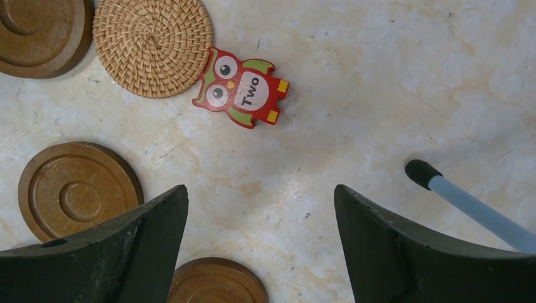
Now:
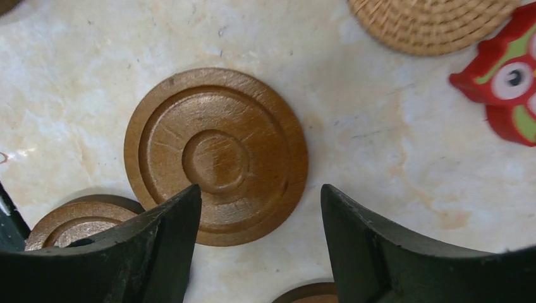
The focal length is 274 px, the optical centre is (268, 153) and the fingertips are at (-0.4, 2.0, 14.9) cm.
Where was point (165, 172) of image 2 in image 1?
[53, 217]
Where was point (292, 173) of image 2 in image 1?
[126, 192]
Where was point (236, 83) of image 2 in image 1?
[68, 150]
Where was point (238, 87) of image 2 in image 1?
[70, 152]
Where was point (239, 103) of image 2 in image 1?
[77, 160]
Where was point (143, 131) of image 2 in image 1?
[28, 196]
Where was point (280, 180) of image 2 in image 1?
[122, 199]
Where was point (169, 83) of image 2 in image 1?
[32, 162]
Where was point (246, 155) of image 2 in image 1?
[97, 191]
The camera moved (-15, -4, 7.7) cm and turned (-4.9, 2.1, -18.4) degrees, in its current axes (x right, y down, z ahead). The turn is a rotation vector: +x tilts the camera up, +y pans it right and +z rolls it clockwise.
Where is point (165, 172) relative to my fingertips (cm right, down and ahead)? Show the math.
In image 1: (53, 217)
Lens distortion: small
Without the rotation = (53, 217) rotated by (4.9, -2.1, 18.4) degrees = (32, 121)
Shift in x = 32 - 165 = -133 px
Pixels from centre = 32 - 268 = -236 px
Depth = (focal length × move right - pixels from centre × move ahead) / shift = (274 × (-15) - (-236) × 7.7) / (-133) = (-4110 - (-1817.2)) / (-133) = -2292.8 / (-133) = 17.2 cm
Right of the camera = (x - centre x) × depth / focal length = (165 - 268) × 17.2 / 274 = -6.5 cm
Down from the camera = (y - centre y) × depth / focal length = (172 - 153) × 17.2 / 274 = 1.2 cm
Offset = (right, down, depth) - fingertips = (-6.5, 1.2, 17.2) - (-0.4, 2.0, 14.9) = (-6.1, -0.8, 2.3) cm
Would the fingertips close on that exact spot? no
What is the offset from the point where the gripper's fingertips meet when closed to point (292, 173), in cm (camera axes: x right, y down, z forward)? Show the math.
In image 1: (126, 192)
Lens distortion: small
Without the rotation = (126, 192) rotated by (4.9, -2.1, 18.4) degrees = (112, 120)
Shift in x = 112 - 292 = -180 px
Pixels from centre = 112 - 268 = -156 px
Depth = (focal length × move right - pixels from centre × move ahead) / shift = (274 × (-15) - (-156) × 7.7) / (-180) = (-4110 - (-1201.2)) / (-180) = -2908.8 / (-180) = 16.2 cm
Right of the camera = (x - centre x) × depth / focal length = (292 - 268) × 16.2 / 274 = 1.4 cm
Down from the camera = (y - centre y) × depth / focal length = (173 - 153) × 16.2 / 274 = 1.2 cm
Offset = (right, down, depth) - fingertips = (1.4, 1.2, 16.2) - (-0.4, 2.0, 14.9) = (1.8, -0.8, 1.3) cm
Would the fingertips close on that exact spot? maybe
